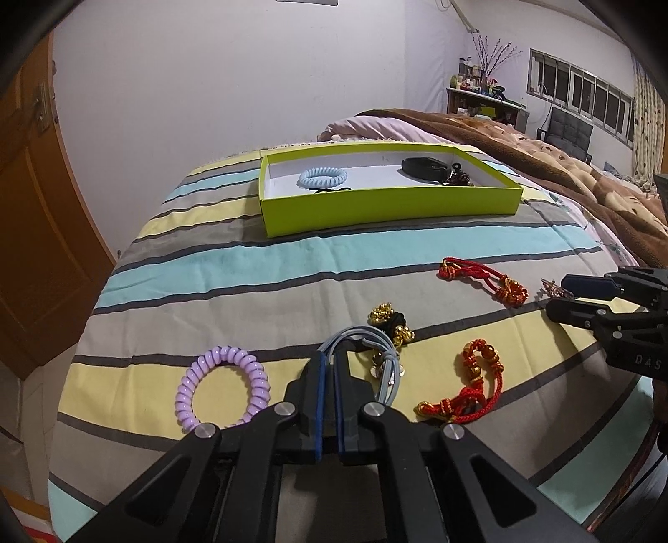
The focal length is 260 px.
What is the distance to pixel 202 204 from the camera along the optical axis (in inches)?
10.49

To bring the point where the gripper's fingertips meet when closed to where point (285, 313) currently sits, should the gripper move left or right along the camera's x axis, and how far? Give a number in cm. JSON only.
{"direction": "left", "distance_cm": 2.7}

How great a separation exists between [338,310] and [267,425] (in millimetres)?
92

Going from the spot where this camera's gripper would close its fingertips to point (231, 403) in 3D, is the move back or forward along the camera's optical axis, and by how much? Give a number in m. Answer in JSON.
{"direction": "back", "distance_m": 0.018}

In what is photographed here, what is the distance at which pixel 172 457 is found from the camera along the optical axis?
0.048m

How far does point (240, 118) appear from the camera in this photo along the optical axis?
3.217 feet

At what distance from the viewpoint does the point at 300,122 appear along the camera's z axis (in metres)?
1.180

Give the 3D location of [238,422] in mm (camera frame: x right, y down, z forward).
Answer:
(-44, 61, 103)

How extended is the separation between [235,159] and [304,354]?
40.4cm

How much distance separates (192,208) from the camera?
0.262 meters

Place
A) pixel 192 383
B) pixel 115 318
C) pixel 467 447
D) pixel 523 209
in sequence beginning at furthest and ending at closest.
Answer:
1. pixel 523 209
2. pixel 115 318
3. pixel 192 383
4. pixel 467 447

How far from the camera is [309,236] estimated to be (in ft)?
0.671

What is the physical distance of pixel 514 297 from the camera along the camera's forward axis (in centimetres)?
14.5

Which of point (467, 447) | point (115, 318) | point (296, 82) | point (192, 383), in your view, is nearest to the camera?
point (467, 447)

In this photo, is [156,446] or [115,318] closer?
[156,446]

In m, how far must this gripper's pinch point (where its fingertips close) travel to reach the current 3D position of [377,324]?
0.031

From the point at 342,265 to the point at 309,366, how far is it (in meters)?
0.094

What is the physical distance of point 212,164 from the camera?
392 millimetres

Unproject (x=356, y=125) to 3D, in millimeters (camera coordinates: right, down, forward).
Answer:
(71, -478, 624)

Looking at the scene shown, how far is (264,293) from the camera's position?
16.3 cm

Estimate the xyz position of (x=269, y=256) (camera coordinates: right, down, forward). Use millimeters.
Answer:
(-48, -27, 190)

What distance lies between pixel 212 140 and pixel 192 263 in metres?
1.131

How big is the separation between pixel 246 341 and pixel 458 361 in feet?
0.391

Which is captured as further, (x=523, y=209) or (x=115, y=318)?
(x=523, y=209)

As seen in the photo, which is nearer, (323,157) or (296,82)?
(323,157)

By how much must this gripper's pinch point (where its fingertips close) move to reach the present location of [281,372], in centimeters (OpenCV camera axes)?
(-2.5, 0.7, -0.5)

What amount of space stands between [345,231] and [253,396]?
14.7cm
